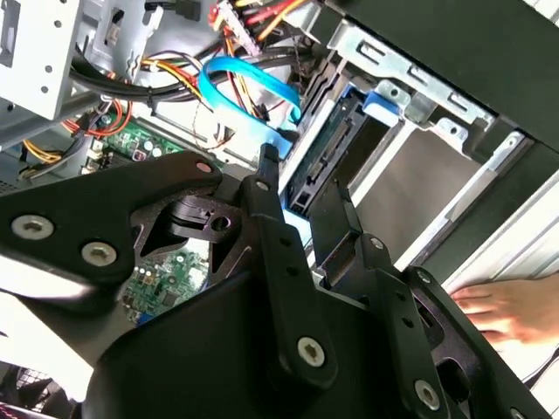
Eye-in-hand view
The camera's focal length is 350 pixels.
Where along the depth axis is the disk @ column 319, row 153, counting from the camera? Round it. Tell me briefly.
Estimated at 18 centimeters.

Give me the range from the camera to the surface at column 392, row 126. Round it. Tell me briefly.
The camera is 16 centimeters from the surface at column 392, row 126.

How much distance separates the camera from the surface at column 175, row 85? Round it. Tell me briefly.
That's 26 centimeters.

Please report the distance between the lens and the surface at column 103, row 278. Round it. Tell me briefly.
Roughly 6 centimeters from the viewpoint.

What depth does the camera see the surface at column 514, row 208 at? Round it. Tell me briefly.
The camera is 17 centimeters from the surface at column 514, row 208.

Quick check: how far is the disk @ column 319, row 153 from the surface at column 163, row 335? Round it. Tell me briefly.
Approximately 14 centimeters.

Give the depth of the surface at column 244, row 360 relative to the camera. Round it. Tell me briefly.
That's 7 centimeters.

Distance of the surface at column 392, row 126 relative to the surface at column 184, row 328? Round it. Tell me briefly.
Roughly 13 centimeters.

